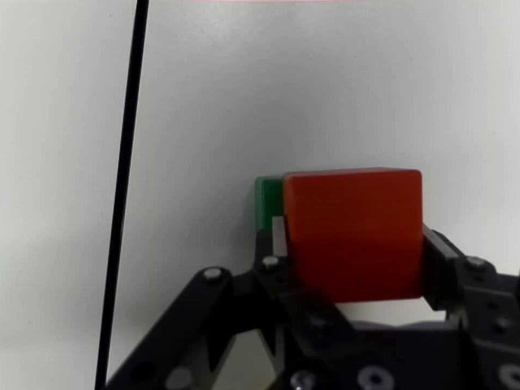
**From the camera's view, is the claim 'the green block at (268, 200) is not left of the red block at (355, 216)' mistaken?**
yes

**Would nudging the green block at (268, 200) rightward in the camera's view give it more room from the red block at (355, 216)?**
no

